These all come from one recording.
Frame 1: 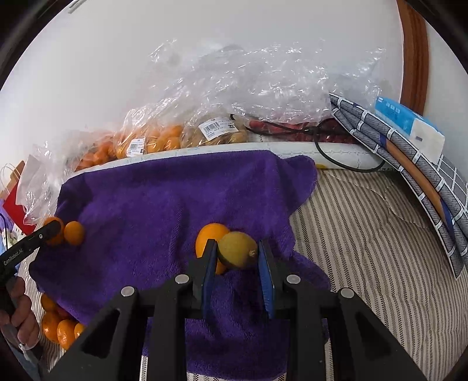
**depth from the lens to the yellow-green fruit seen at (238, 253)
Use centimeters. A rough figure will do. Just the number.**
10

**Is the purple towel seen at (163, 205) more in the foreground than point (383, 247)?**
no

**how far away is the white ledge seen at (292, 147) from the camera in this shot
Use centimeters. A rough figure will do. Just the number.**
21

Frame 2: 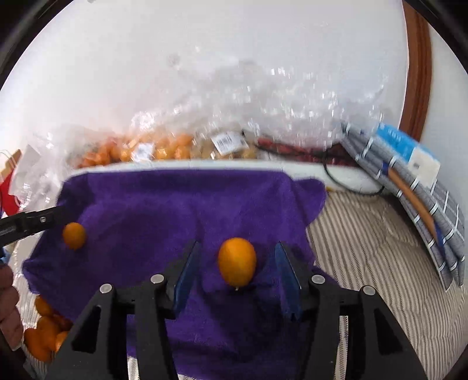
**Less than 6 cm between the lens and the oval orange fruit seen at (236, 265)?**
no

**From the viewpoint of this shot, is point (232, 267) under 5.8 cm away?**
no

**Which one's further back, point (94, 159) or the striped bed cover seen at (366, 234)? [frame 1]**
point (94, 159)

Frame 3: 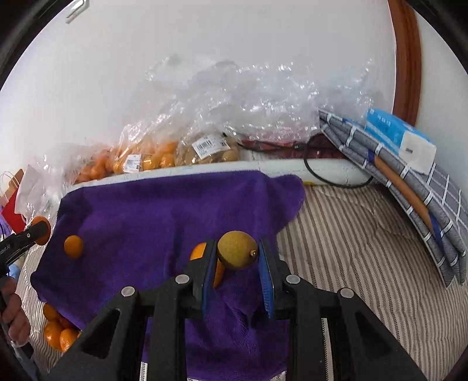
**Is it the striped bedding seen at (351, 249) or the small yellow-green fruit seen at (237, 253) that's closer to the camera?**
small yellow-green fruit

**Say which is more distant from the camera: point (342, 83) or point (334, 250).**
point (342, 83)

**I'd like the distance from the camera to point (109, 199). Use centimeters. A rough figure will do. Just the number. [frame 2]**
23

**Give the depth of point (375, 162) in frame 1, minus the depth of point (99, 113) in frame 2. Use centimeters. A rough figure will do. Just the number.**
-13

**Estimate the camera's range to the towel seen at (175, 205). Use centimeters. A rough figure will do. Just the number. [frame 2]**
21

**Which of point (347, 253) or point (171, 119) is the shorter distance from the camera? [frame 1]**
point (347, 253)

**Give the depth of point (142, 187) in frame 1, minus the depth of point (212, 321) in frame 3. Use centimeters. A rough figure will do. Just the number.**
11

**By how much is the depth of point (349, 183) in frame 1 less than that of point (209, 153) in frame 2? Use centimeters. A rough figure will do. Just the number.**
6

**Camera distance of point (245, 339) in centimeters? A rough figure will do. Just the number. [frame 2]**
10

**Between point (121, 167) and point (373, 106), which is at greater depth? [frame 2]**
point (373, 106)

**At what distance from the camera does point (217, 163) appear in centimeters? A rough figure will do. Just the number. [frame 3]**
24

